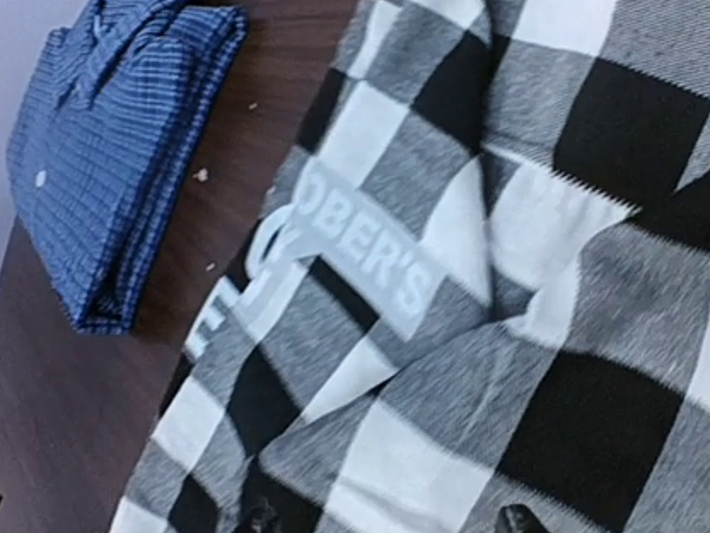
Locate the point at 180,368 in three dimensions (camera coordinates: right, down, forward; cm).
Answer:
(-8.5, 5.0, 27.1)

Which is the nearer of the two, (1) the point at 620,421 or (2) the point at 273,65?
(1) the point at 620,421

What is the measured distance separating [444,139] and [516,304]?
0.061 metres

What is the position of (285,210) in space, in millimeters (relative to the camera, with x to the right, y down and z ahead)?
(-28, -22, 235)

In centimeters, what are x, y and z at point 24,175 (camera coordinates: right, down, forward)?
(-27.5, -7.1, 42.3)

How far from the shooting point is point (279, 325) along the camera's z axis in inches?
8.83

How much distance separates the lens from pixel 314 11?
0.272m

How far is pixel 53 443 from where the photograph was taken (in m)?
0.385

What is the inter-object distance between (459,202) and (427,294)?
0.102 feet

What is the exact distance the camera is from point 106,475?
0.321 meters

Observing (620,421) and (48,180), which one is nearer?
(620,421)

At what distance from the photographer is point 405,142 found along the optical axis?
20.1cm

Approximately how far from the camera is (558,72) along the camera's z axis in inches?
6.67

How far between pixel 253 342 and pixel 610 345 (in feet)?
0.467

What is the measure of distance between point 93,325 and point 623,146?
28.9cm

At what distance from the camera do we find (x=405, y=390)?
0.175 meters

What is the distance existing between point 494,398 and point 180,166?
227 mm

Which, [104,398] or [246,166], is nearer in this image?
[246,166]

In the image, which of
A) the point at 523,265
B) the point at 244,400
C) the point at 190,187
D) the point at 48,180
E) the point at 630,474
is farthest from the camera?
the point at 48,180

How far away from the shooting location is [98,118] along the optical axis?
345mm

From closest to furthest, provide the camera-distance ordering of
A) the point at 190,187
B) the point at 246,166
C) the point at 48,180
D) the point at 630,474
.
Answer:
the point at 630,474 → the point at 246,166 → the point at 190,187 → the point at 48,180

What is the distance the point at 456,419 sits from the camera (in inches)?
6.22

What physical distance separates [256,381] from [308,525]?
0.220 ft
